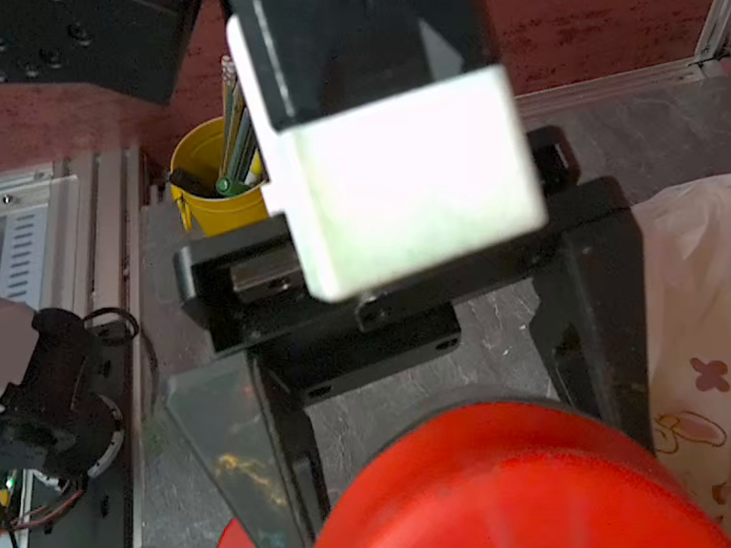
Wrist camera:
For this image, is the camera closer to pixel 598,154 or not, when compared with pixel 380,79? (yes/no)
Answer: no
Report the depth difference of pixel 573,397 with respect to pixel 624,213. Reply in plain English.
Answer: Relative to the camera, pixel 573,397 is deeper than pixel 624,213 by 0.024 m.
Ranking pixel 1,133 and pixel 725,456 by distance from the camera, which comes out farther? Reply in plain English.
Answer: Between pixel 1,133 and pixel 725,456, the object deeper in the scene is pixel 1,133.
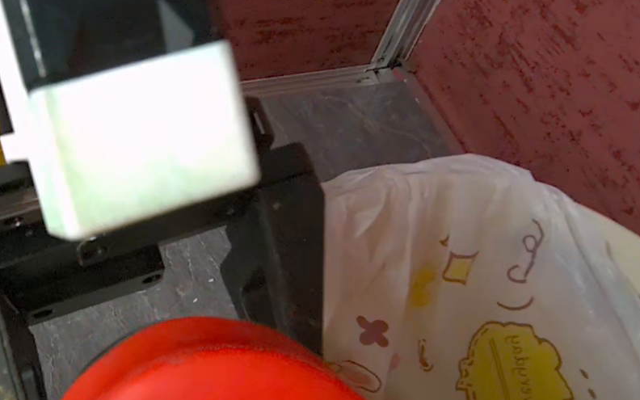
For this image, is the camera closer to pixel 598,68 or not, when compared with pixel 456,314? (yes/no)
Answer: no
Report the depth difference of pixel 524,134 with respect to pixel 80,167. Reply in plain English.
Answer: Relative to the camera, pixel 524,134 is deeper than pixel 80,167 by 0.687 m.
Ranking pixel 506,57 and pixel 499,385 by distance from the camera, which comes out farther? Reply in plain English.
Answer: Between pixel 506,57 and pixel 499,385, the object deeper in the scene is pixel 506,57.
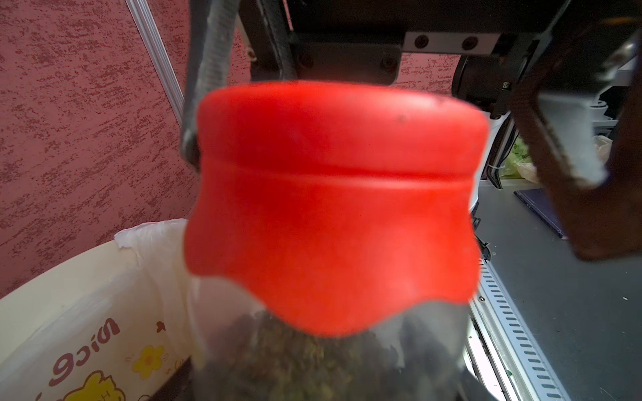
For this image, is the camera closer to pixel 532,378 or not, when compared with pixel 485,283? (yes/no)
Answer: yes
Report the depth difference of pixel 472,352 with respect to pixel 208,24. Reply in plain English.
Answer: Relative to the camera, pixel 472,352 is deeper than pixel 208,24 by 0.335 m.
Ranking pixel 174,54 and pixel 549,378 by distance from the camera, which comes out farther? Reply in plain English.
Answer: Between pixel 174,54 and pixel 549,378, the object deeper in the scene is pixel 174,54.
